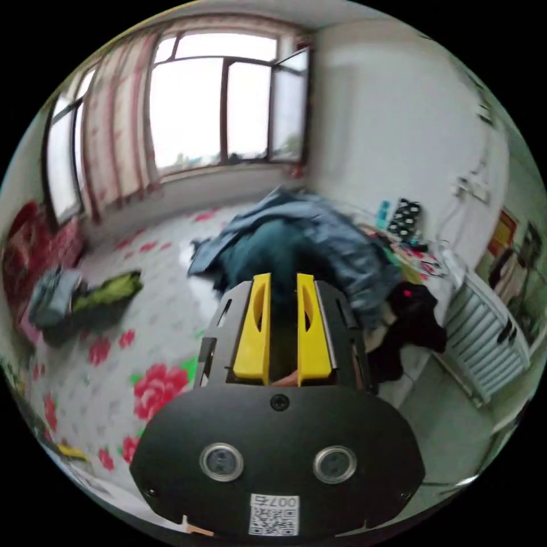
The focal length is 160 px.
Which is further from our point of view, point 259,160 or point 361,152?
point 259,160

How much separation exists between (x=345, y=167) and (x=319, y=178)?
19.30 inches

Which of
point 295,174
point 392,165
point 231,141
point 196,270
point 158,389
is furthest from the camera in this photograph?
point 295,174

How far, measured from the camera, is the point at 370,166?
1394 millimetres

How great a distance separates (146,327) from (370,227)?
1.978 meters

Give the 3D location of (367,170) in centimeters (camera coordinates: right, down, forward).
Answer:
(114.5, -130.0, 144.7)

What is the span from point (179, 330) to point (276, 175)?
7.574 feet

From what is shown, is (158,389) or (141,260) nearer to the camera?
(158,389)

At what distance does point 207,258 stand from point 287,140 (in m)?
2.157

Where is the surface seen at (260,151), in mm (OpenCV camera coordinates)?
(-157, -1770, 1818)

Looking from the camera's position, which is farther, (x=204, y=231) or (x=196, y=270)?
(x=204, y=231)

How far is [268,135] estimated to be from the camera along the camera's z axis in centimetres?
166.0

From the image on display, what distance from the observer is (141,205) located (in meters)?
1.495

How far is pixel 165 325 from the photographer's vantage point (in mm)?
619

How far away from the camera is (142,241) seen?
1277mm

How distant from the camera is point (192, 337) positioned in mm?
587

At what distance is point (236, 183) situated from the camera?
190.6cm

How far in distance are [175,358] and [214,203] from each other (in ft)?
6.535

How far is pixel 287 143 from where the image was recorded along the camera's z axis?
1820mm

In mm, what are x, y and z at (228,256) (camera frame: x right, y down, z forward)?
(-189, -100, 692)

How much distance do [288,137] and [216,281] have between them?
7.682 feet

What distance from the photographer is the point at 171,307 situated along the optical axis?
2.295ft

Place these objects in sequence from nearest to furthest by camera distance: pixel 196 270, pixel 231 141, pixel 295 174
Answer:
pixel 196 270 < pixel 231 141 < pixel 295 174
